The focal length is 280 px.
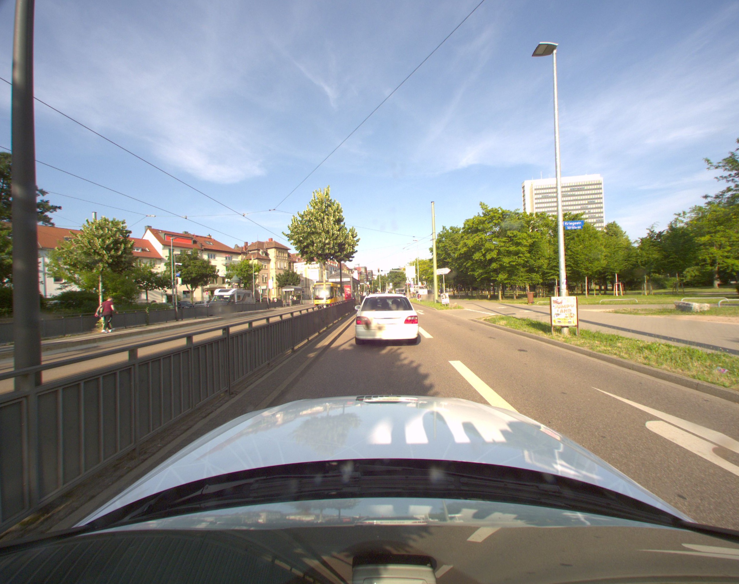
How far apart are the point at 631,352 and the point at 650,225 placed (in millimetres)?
32319

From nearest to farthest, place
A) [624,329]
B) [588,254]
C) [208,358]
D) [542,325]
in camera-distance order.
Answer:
1. [208,358]
2. [624,329]
3. [542,325]
4. [588,254]

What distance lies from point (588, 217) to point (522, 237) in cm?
1036

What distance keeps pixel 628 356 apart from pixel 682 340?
8.53 ft

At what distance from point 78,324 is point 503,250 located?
29183mm

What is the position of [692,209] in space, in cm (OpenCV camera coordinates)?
(4269, -1075, 3708)

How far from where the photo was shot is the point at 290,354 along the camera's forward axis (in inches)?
247

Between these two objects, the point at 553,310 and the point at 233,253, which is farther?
the point at 233,253

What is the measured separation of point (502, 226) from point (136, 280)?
4100 centimetres

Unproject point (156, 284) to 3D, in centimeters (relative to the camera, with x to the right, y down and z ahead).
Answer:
(-2581, -69, 3275)

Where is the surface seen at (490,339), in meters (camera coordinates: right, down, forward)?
(3.43, 1.44, 8.22)

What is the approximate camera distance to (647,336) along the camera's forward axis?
289 inches

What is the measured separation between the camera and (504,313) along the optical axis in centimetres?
1571

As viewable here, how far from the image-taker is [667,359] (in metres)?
5.17

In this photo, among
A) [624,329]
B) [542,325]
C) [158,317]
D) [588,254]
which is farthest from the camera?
[588,254]

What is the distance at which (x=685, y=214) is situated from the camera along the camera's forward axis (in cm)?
3659

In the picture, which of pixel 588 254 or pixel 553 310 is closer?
pixel 553 310

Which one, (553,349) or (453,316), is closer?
(553,349)

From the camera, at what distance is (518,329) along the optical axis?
9480 mm

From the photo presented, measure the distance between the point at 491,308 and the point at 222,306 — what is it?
22.2 metres

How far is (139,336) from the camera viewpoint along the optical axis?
41.6 ft

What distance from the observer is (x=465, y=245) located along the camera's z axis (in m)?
30.6

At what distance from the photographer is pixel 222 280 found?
66.9m
